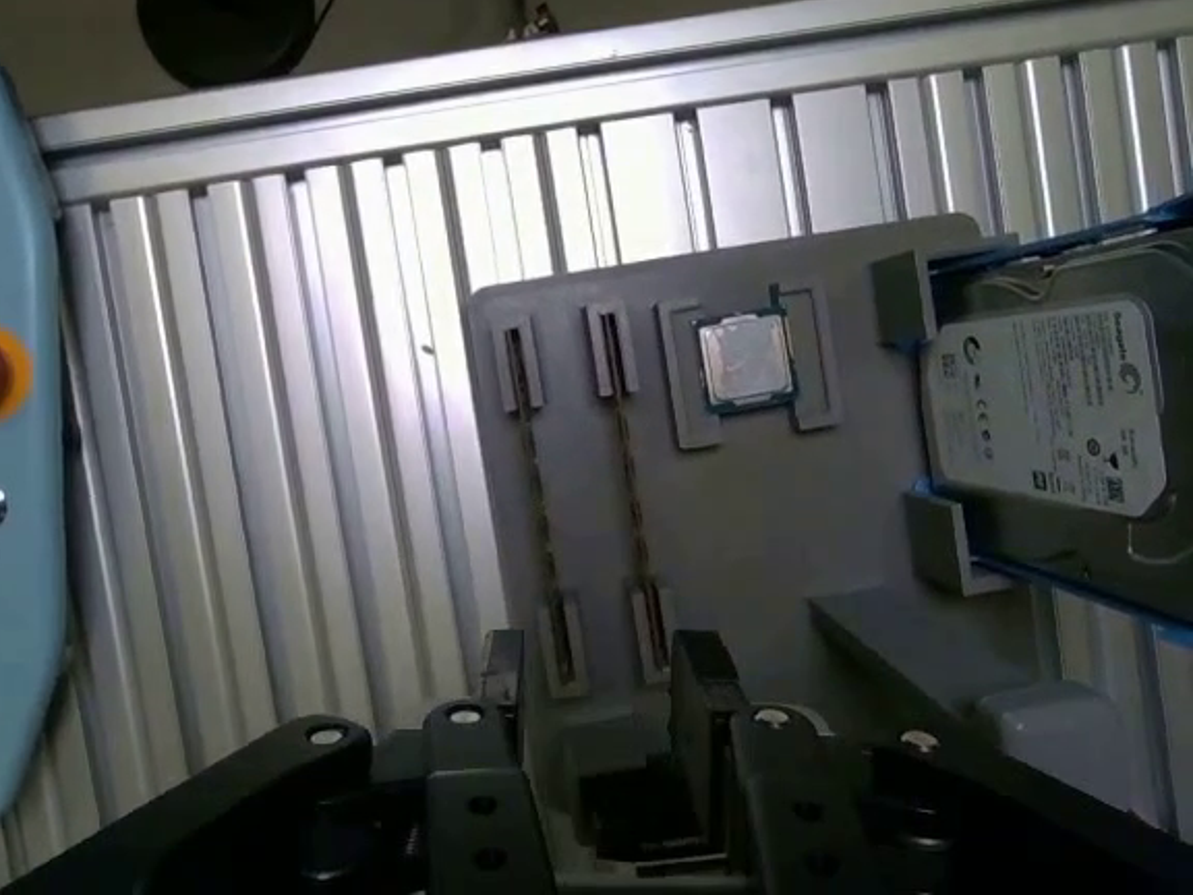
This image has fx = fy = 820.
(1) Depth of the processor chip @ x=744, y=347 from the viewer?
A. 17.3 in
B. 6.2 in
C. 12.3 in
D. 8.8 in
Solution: C
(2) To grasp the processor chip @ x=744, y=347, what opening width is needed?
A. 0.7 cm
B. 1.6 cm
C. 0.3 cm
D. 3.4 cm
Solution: D
